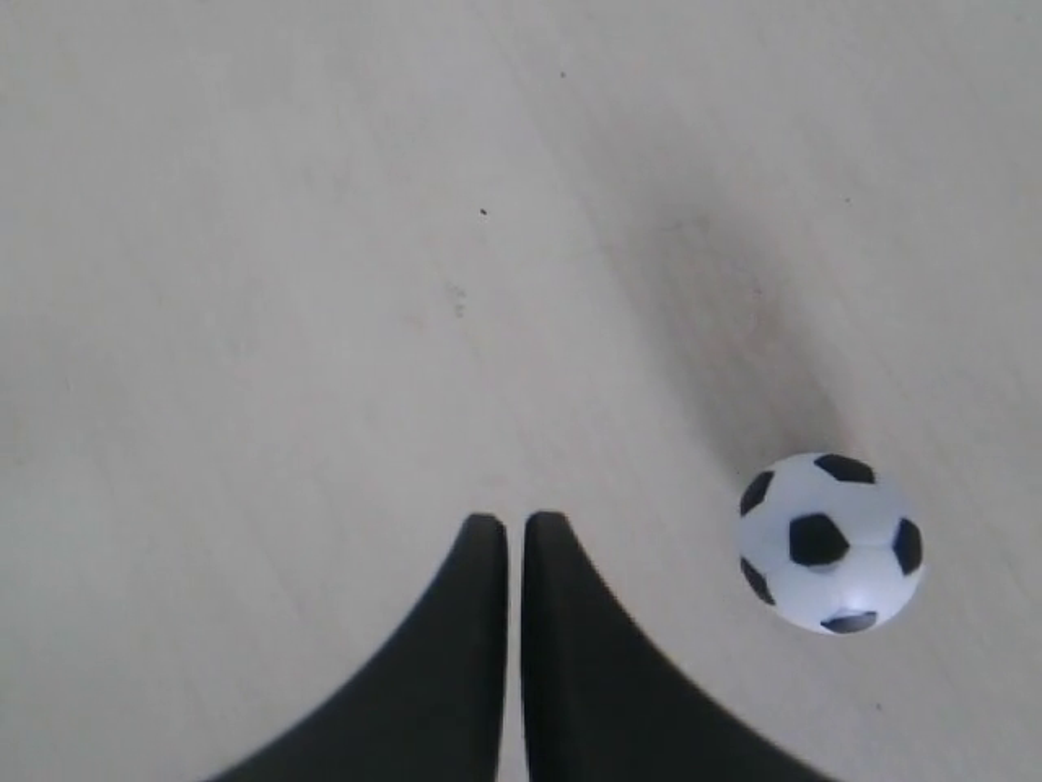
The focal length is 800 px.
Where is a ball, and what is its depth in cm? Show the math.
Position in the image: (831, 541)
Endpoints: (831, 453), (831, 634)
Apparent span = 634 - 453 = 181 px
Real span: about 3.3 cm
Distance from the camera = focal length * real span / apparent span = 800 * 3.3 / 181 = 14.6 cm
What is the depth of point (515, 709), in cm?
10.6
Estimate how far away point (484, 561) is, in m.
0.099
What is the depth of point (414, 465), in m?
0.214
